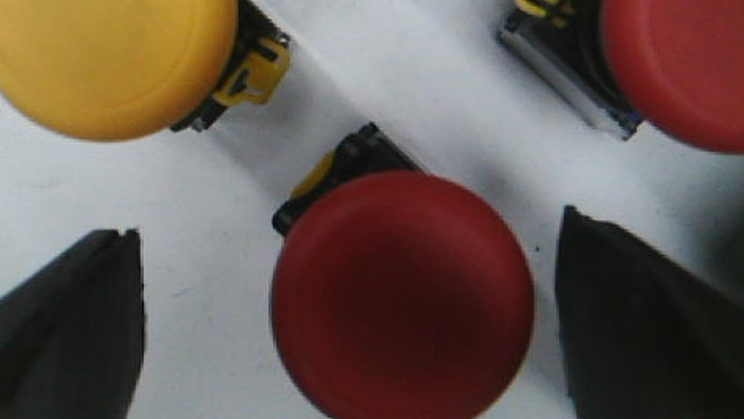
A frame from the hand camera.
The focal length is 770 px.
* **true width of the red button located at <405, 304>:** 1.5 inches
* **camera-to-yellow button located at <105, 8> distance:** 4.3 inches
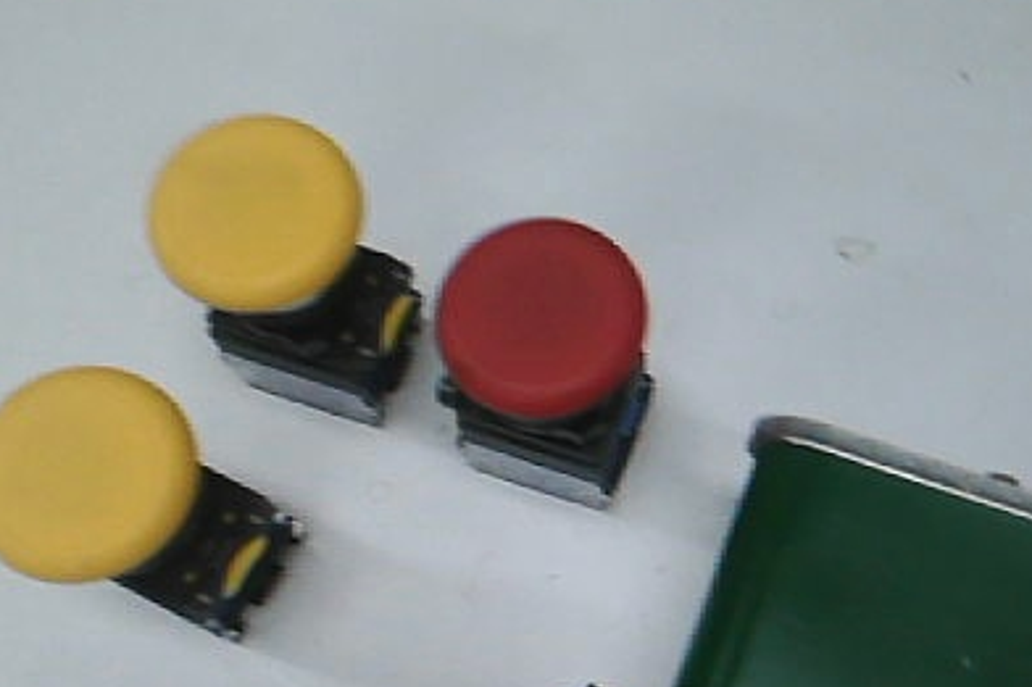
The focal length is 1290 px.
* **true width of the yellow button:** 1.5 inches
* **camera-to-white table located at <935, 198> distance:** 12.5 inches
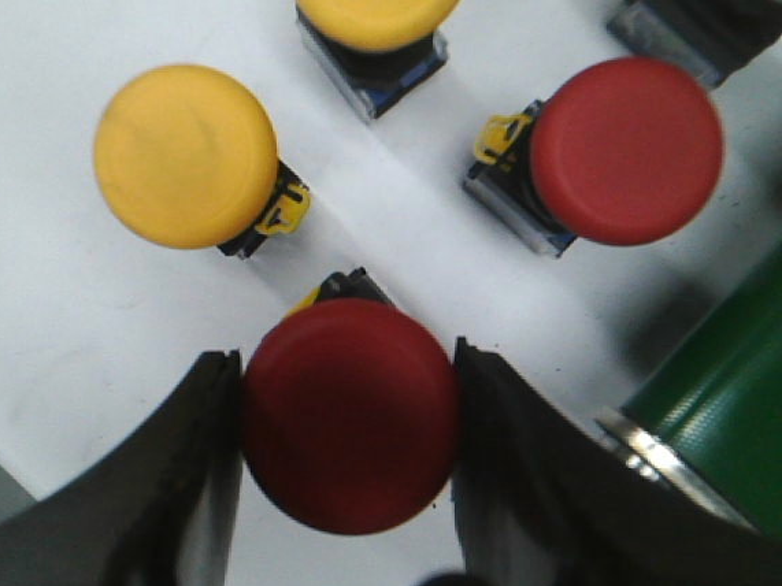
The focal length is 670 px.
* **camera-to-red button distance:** 4.3 inches
